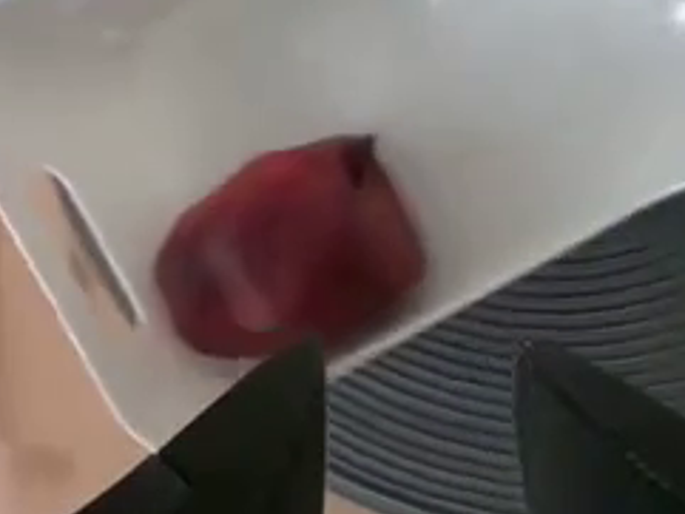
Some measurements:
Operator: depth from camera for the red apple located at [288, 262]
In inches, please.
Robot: It's roughly 9.9 inches from the lens.
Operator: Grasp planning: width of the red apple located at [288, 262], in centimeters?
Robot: Close to 7.6 centimeters.
